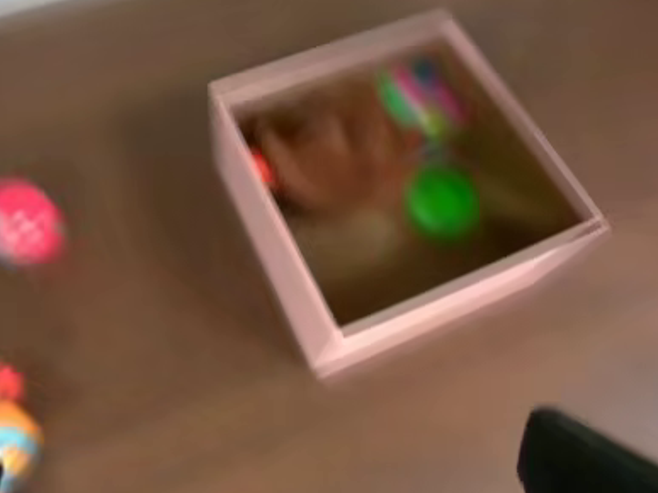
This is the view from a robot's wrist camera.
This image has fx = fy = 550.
> Looking at this image, which object is farther from the gripper's fingertips: the green ball at [441, 194] or the blue-and-orange toy at [14, 429]?
Options: the green ball | the blue-and-orange toy
the green ball
> Is the box at [373, 286] positioned right of where the gripper is?
Options: Yes | No
Yes
> To get the box at [373, 286] onto the blue-and-orange toy at [14, 429], is the required image direction down or up?
Options: up | down
down
> Assess: does a 0.19 m forward motion of the gripper leave the fingertips short of the box at [373, 286]?
Options: No | Yes
Yes
